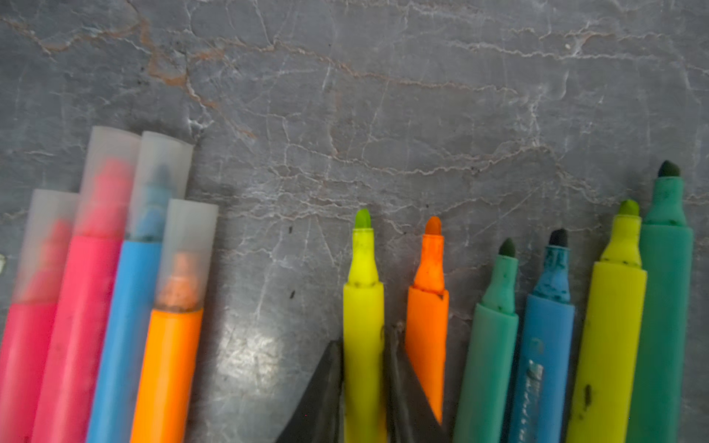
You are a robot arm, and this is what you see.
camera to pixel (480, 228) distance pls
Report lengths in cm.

Pixel (480, 228) sits about 10.5 centimeters away.

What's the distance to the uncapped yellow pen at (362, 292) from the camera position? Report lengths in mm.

I'd estimate 86 millimeters.

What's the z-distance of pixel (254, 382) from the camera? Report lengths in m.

I'd estimate 0.096 meters.

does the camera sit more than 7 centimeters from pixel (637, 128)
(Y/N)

Y.

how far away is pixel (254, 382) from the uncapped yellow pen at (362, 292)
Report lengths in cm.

About 5.6 centimeters.

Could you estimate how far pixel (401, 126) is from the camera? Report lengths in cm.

It's 10.5 centimeters away.

